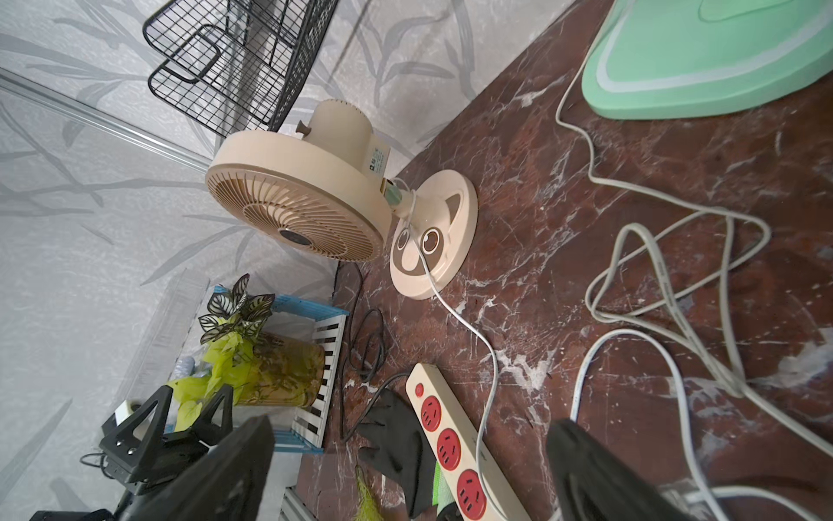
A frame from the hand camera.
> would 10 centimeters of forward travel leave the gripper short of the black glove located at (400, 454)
Yep
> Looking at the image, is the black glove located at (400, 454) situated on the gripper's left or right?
left
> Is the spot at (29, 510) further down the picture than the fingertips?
Yep
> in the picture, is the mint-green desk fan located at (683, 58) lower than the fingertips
Nope
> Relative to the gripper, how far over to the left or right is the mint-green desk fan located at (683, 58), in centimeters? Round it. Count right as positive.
+23
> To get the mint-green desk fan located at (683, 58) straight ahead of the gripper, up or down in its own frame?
up
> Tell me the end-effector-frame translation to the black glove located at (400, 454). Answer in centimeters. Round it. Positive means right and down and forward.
-1, +32, +19
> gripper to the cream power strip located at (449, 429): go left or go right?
right
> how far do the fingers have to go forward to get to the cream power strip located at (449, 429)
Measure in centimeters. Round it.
15
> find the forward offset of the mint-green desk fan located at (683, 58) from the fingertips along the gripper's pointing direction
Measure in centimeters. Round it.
23
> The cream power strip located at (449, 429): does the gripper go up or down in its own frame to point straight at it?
down
